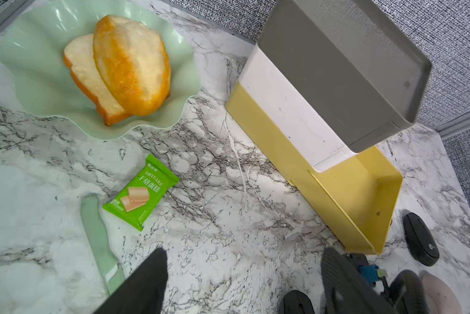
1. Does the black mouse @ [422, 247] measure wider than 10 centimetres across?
no
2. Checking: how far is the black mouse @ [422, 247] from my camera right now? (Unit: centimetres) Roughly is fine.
~42 centimetres
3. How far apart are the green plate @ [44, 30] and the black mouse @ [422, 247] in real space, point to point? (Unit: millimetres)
~723 millimetres
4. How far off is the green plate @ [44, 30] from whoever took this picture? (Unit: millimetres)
~275 millimetres
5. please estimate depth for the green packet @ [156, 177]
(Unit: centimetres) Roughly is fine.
~28 centimetres
